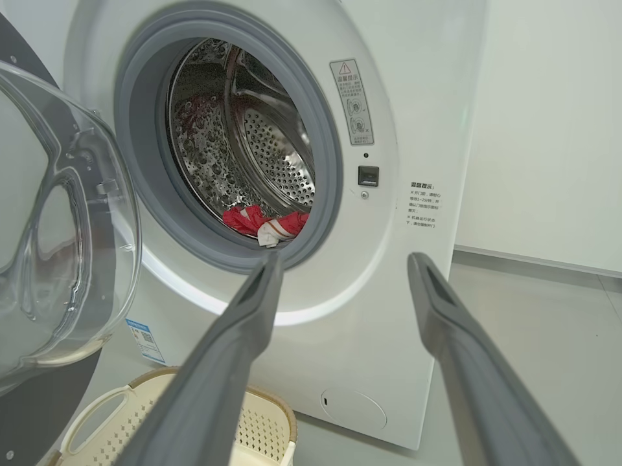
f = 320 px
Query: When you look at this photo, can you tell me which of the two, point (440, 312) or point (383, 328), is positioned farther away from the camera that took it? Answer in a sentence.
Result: Of point (440, 312) and point (383, 328), the more remote from the camera is point (383, 328).
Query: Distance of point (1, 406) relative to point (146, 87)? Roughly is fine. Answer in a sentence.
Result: The straight-line distance between point (146, 87) and point (1, 406) is 35 cm.
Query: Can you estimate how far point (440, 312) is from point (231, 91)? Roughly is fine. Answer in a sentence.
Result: The distance of point (231, 91) from point (440, 312) is about 72 cm.
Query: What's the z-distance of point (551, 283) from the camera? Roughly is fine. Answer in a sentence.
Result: From the lens, point (551, 283) is about 83 cm away.
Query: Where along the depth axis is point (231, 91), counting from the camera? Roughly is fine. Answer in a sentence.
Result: Relative to the camera, point (231, 91) sits at a depth of 69 cm.
